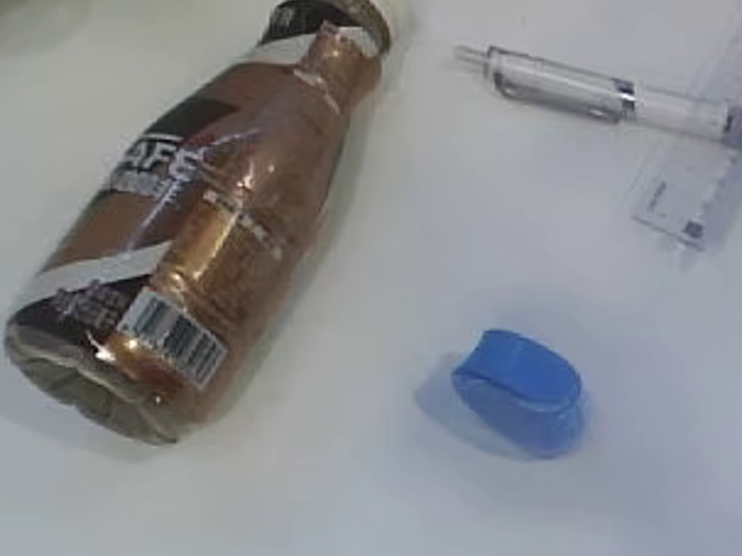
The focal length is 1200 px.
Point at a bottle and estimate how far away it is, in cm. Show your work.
Pixel: (140, 322)
Edge pixels: (146, 132), (314, 239)
Span in pixels = sqrt((314 - 146)^2 + (239 - 132)^2) = 199 px
Actual span ≈ 5.4 cm
Depth = focal length * actual span / span in pixels = 1200 * 5.4 / 199 = 32.6 cm
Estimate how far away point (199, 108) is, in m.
0.341
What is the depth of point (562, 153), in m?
0.403
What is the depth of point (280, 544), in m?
0.348
